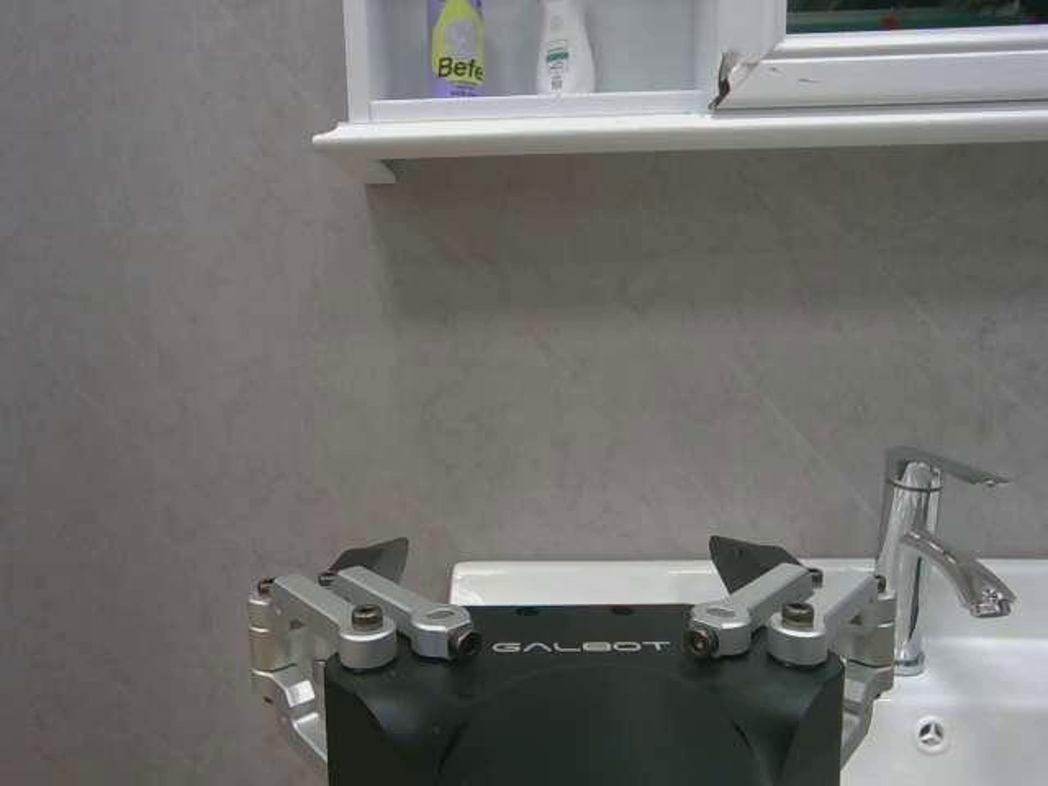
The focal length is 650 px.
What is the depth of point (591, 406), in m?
0.61
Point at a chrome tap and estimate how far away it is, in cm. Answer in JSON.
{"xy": [911, 544], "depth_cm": 51.1}
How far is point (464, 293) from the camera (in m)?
0.60
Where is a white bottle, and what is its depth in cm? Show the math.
Position in the image: (565, 56)
Edges: (541, 47), (590, 47)
Size in pixels = 590 - 541 = 49 px
True size ≈ 3.9 cm
Distance from the camera = focal length · true size / size in pixels = 650 · 3.9 / 49 = 51.7 cm
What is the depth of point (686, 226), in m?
0.58
